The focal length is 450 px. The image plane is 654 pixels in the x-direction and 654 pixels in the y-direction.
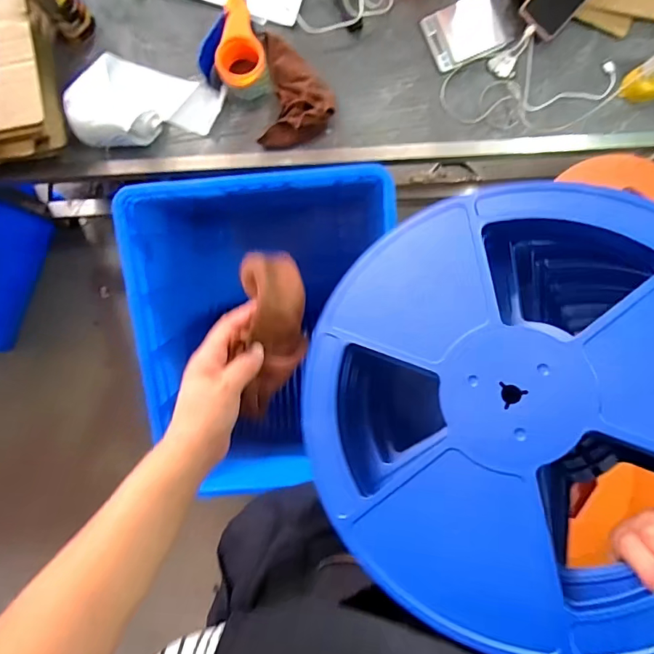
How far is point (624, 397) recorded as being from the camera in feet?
0.963

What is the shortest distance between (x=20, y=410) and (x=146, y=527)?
139.6 centimetres

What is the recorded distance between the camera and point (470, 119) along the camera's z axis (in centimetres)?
82.3

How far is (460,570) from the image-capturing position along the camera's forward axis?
307 mm

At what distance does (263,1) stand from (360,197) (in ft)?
1.506

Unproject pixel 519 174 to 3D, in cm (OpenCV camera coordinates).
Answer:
(52.2, -41.5, 122.8)

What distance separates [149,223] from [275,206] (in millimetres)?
394

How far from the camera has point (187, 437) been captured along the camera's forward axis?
35.3 centimetres

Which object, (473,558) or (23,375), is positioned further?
(23,375)

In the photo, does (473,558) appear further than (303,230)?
No

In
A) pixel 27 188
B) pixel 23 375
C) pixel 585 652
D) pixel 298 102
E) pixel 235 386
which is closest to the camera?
pixel 585 652

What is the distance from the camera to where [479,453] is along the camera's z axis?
1.043ft

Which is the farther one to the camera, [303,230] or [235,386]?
[303,230]

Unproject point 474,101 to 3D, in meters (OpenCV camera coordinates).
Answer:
(0.269, -0.410, 0.822)

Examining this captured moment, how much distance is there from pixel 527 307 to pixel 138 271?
2.183 ft

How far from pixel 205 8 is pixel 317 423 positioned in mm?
828

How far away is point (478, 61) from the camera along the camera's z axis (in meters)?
0.817

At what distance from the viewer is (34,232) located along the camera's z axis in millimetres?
1176

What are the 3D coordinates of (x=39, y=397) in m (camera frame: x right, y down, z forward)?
(-0.905, 0.221, 1.425)

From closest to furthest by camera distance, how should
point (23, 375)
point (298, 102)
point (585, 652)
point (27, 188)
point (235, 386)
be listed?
1. point (585, 652)
2. point (235, 386)
3. point (298, 102)
4. point (27, 188)
5. point (23, 375)

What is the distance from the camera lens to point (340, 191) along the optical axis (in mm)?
1146

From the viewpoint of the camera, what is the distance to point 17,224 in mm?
1114

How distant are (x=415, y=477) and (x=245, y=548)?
1.030 ft
